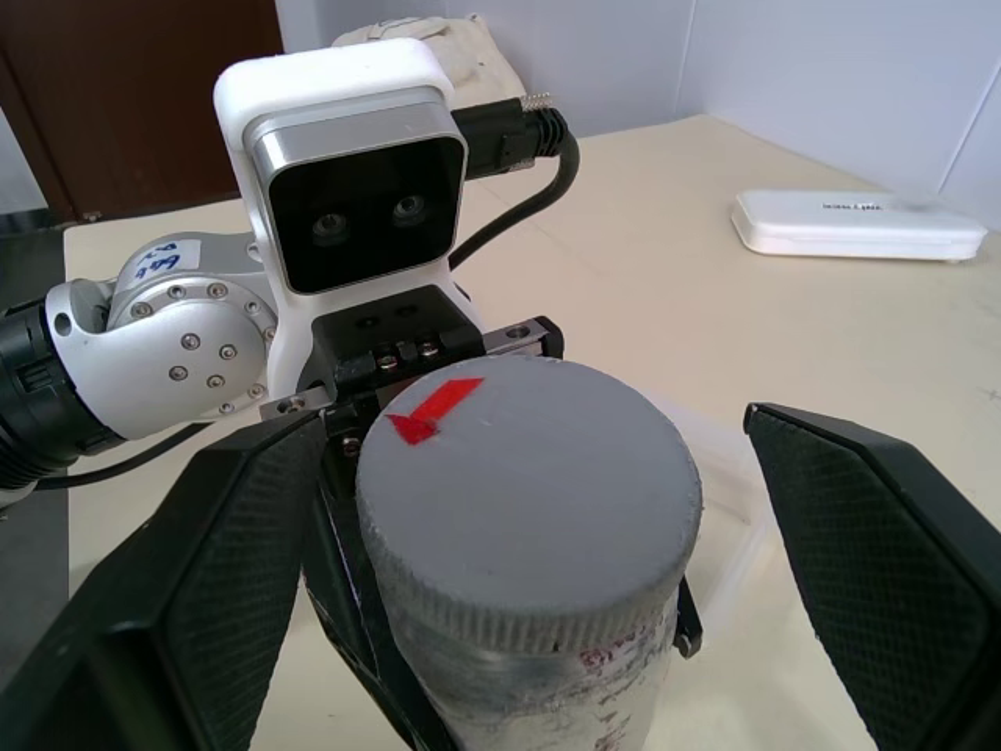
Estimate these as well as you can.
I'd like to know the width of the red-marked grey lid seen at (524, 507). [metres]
0.047 metres.
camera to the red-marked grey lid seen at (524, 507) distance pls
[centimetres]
8.1 centimetres.
